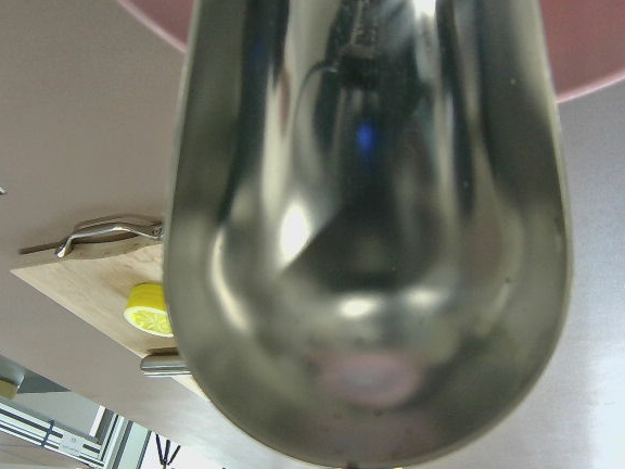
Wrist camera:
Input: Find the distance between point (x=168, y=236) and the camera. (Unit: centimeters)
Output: 12.0 cm.
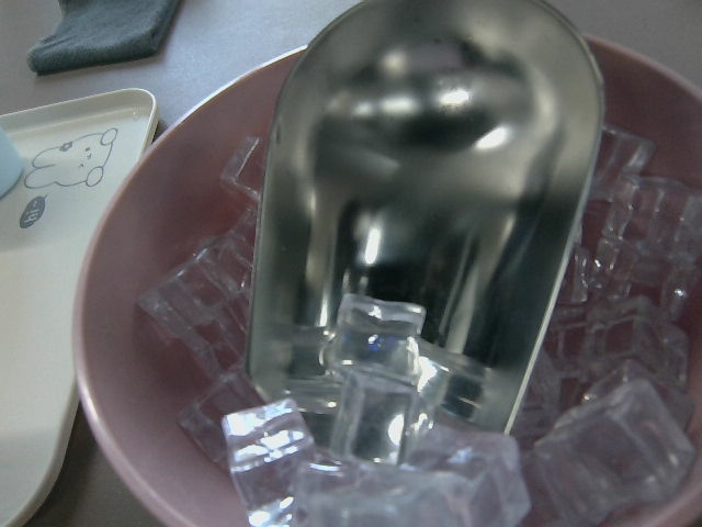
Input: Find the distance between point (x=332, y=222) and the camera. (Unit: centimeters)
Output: 17.2 cm.
